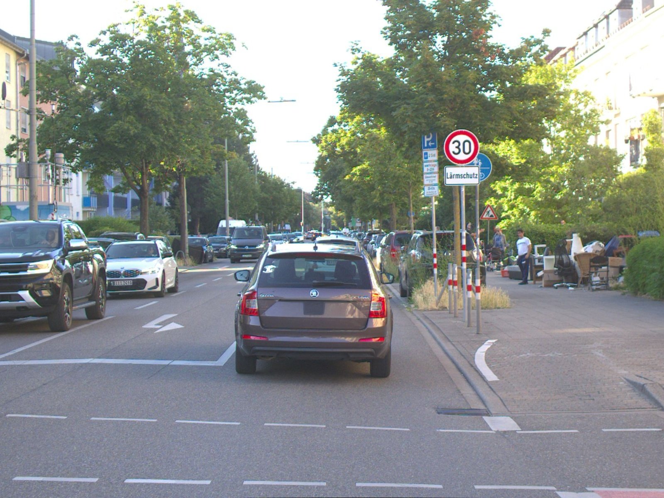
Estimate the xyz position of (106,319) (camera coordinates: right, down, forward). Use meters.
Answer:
(-4.02, 1.24, 25.36)

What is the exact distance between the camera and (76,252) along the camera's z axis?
2304 cm

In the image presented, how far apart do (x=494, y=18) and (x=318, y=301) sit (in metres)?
14.9

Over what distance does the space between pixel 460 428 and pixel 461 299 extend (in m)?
14.8

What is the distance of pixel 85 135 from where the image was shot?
53254 mm

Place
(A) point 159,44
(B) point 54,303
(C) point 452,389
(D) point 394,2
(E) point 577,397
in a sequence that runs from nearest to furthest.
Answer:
(E) point 577,397 < (C) point 452,389 < (B) point 54,303 < (D) point 394,2 < (A) point 159,44

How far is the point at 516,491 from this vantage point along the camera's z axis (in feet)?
28.5

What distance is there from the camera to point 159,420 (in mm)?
11904

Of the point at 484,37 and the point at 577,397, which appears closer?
the point at 577,397

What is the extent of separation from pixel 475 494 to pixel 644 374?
24.3ft

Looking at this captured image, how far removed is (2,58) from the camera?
258 feet

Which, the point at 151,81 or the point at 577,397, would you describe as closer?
the point at 577,397

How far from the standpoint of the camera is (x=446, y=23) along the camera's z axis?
2904 centimetres

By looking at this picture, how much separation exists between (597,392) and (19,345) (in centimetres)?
878

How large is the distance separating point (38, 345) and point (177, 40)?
35.6 m

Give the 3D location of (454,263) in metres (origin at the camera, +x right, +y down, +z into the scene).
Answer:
(2.65, 0.30, 30.65)

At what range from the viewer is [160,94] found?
53106 mm

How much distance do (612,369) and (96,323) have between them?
35.0 feet

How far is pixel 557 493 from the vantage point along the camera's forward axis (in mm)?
8683

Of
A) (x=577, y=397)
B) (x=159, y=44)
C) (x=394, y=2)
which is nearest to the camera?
(x=577, y=397)

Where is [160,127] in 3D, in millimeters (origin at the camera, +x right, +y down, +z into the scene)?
(-6447, -4563, 53635)

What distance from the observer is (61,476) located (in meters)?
9.02

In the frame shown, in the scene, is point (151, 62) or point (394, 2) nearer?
point (394, 2)
